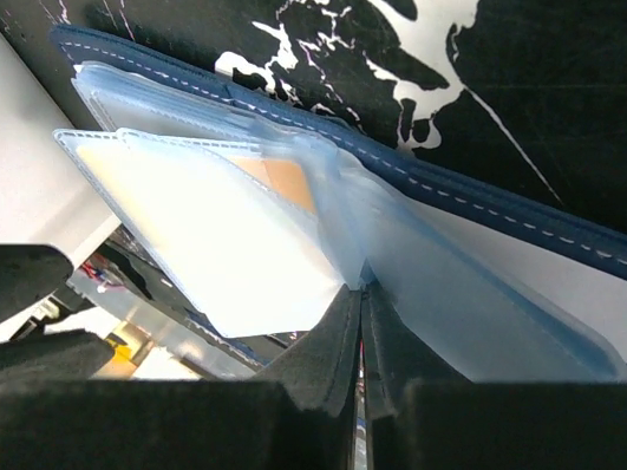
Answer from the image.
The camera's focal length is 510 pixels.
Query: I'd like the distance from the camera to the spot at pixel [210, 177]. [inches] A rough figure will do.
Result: 5 in.
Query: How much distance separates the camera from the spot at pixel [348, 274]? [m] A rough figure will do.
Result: 0.13 m.
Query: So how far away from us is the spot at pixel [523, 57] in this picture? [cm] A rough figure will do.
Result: 6 cm.
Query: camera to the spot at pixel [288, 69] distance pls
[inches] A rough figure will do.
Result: 4 in.
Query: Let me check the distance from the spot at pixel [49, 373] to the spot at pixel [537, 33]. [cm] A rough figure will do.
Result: 14 cm.
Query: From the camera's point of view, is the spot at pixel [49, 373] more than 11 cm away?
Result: Yes.
